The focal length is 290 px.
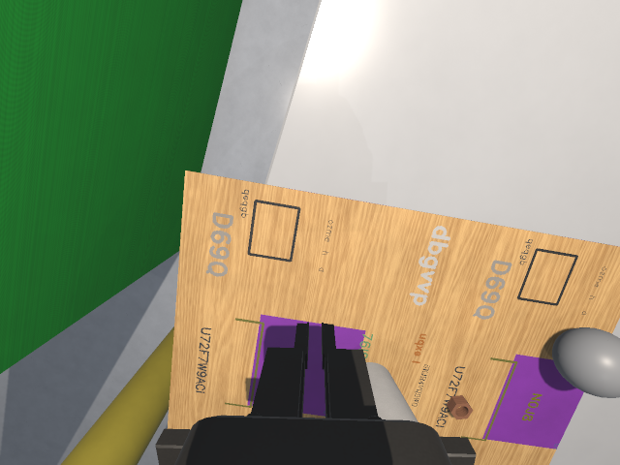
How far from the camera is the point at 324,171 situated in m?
0.24

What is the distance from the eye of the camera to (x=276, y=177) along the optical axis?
9.65 inches

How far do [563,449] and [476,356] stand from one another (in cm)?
16.3

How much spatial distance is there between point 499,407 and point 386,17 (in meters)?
0.38

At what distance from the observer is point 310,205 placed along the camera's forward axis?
0.25 m

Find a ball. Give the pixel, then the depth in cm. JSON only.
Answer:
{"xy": [589, 360], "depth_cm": 23.7}

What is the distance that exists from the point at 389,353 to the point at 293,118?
0.24m

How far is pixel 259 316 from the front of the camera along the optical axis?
0.902 ft

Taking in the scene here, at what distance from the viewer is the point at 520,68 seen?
22.5cm

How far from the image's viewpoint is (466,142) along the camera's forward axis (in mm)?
238

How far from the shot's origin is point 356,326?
0.911 ft

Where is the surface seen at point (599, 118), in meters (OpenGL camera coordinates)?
(0.235, 0.093, -0.234)

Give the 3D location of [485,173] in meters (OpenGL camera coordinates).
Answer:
(0.149, 0.050, -0.244)

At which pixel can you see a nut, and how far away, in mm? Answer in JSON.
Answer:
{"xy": [460, 411], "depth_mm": 297}

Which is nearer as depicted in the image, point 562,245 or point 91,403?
point 562,245

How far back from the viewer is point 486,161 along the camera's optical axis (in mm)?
242

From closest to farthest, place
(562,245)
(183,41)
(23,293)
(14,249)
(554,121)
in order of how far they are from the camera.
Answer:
(554,121), (562,245), (14,249), (23,293), (183,41)

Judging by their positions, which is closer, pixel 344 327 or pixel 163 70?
pixel 344 327
